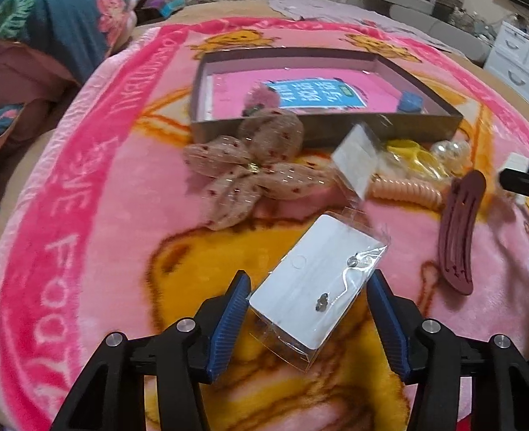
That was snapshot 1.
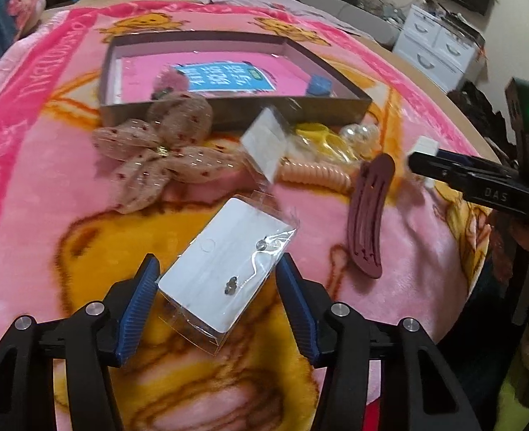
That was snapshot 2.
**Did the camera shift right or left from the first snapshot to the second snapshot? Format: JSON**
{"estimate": "right"}

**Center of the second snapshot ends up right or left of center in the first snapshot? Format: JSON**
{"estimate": "right"}

